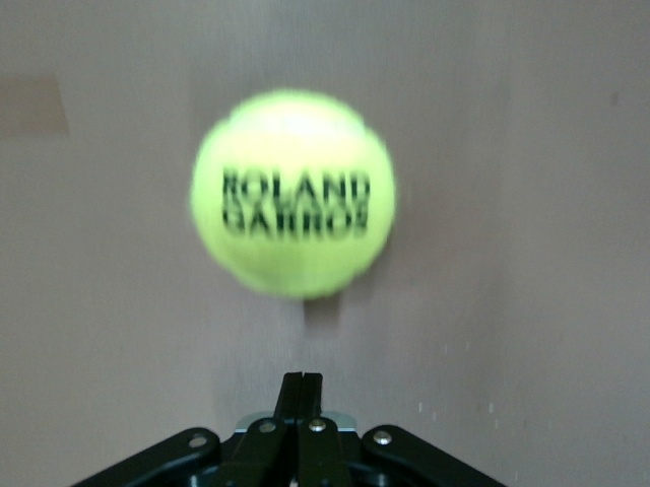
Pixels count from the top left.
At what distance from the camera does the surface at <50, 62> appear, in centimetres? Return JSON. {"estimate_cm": 15.4}
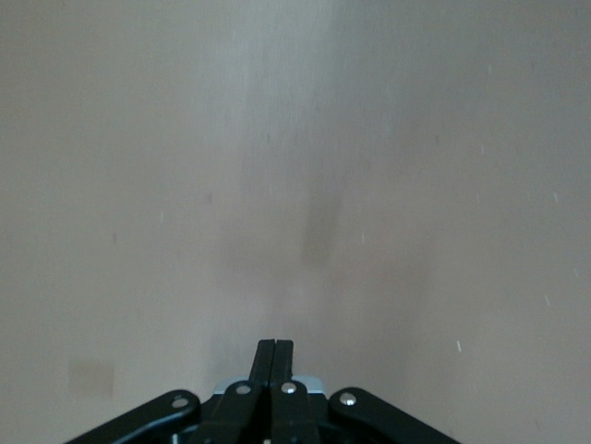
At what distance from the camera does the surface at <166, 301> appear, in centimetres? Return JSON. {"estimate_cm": 22.4}
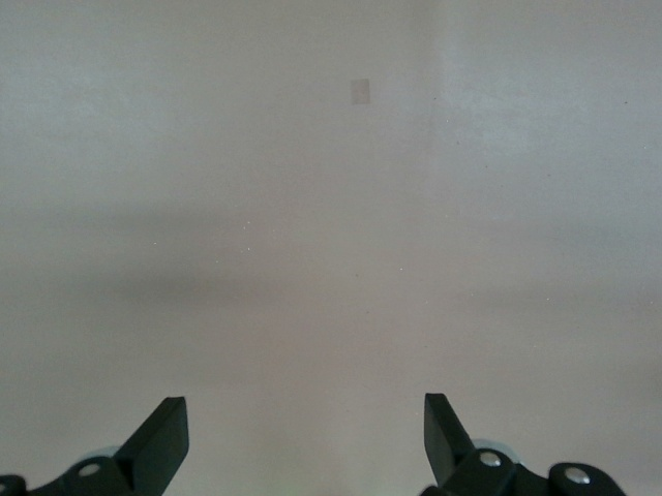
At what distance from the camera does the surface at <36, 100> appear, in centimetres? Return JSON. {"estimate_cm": 49.7}
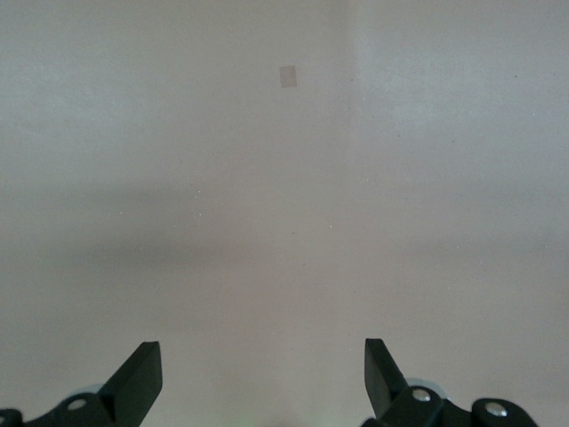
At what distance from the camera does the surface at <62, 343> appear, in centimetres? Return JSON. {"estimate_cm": 60.7}
